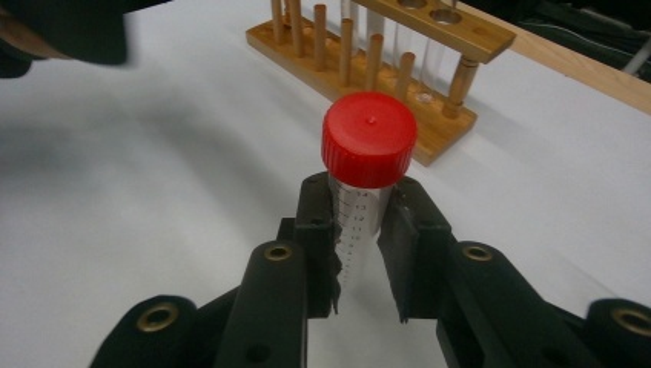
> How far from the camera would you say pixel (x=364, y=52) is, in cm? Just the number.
33.2
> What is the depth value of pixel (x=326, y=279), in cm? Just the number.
7.8
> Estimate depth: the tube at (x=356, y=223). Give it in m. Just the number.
0.084
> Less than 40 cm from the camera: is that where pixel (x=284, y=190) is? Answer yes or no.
Yes
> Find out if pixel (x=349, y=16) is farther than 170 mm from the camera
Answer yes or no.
Yes
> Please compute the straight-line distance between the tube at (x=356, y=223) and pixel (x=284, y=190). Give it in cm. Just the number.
16.5
